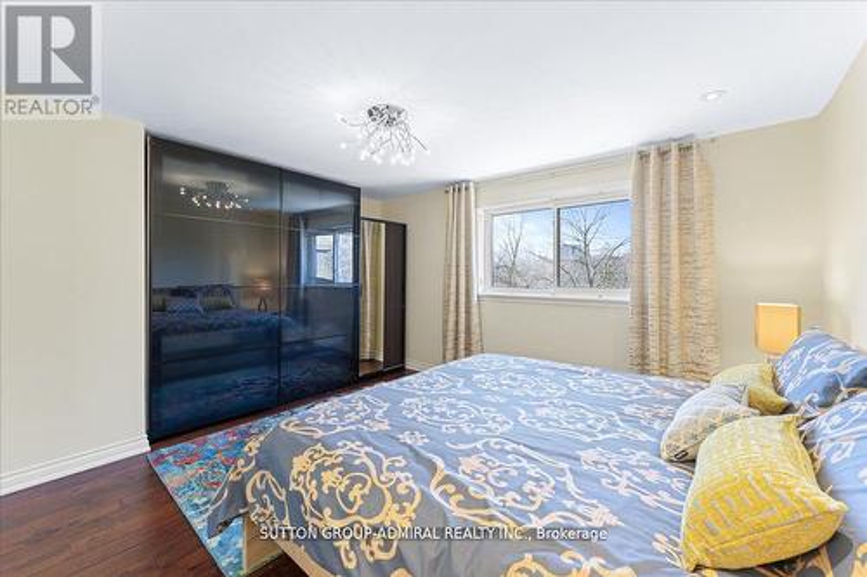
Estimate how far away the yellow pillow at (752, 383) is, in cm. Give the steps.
Edge pixels: (718, 372), (783, 412)
True size ~ 32.1 cm
Apparent size = sqrt((783 - 718)**2 + (412 - 372)**2) = 76 px
Focal length ~ 360 px
Depth = focal length * true size / apparent size = 360 * 32.1 / 76 = 152.1 cm
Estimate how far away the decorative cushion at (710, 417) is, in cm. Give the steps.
Edge pixels: (659, 451), (747, 389)
True size ~ 37.2 cm
Apparent size = sqrt((747 - 659)**2 + (451 - 389)**2) = 108 px
Depth = focal length * true size / apparent size = 360 * 37.2 / 108 = 124.0 cm
